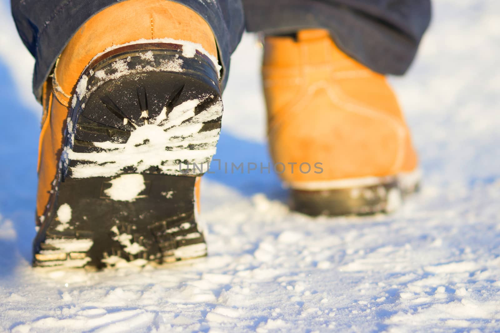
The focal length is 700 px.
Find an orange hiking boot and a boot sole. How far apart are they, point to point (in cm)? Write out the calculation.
Orange hiking boot: pixel (334, 128), depth ~ 55.0 cm
Boot sole: pixel (133, 161), depth ~ 37.1 cm
Offset across the image ~ 13.2 cm
Depth offset = 55.0 - 37.1 = 17.9 cm
Straight-line distance = sqrt(offset across the image**2 + depth offset**2) = sqrt(13.2**2 + 17.9**2) = 22.2 cm
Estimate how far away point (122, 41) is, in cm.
35.1
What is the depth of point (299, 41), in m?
0.557
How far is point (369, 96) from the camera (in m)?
0.559
